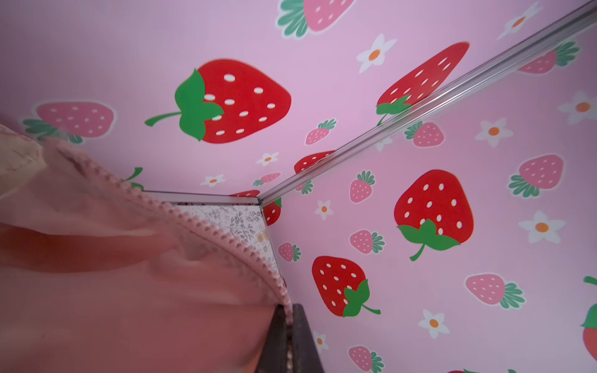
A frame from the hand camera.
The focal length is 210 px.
1. what depth is the spot at (171, 147) at
Report lengths in inches.
13.9 inches.
2. What's the camera's distance to the spot at (346, 233)? Report lengths in inches.
24.7 inches.
3. Compute the depth of the spot at (417, 199) in camera coordinates. Report lengths in inches.
21.2 inches.
